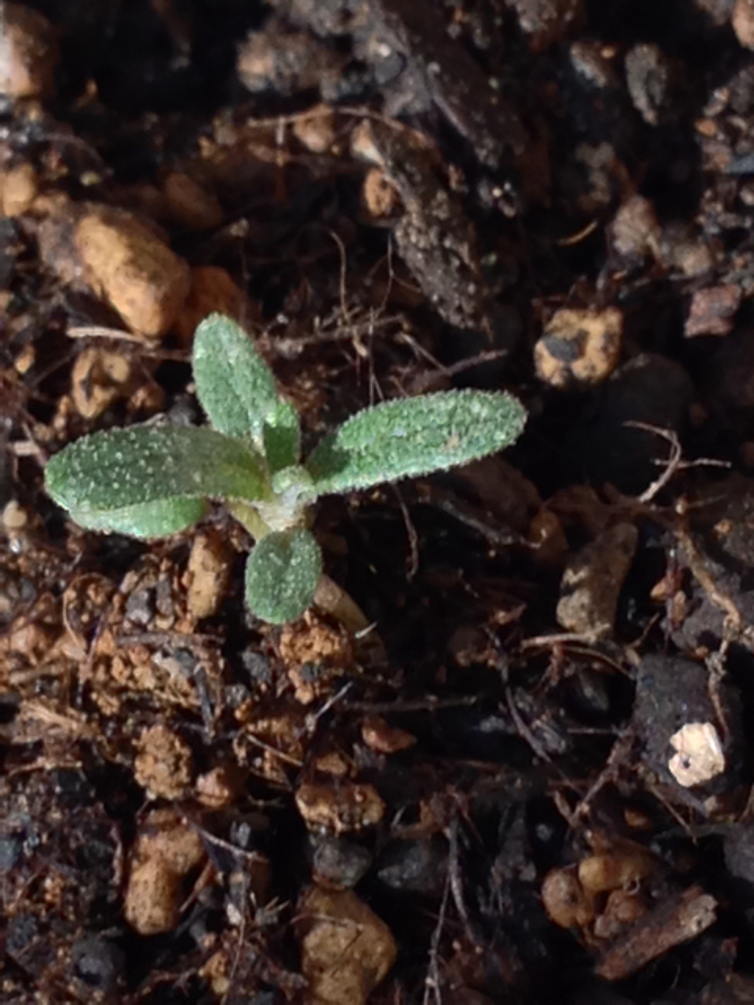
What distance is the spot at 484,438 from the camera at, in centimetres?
Approximately 8.1 centimeters
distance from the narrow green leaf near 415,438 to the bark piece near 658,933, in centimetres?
Approximately 3.0 centimeters
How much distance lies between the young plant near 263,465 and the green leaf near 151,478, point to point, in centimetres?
Approximately 0.8 centimeters
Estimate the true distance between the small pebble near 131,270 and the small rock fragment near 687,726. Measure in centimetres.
Approximately 4.1 centimeters
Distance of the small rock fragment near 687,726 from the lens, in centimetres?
Approximately 8.6 centimeters
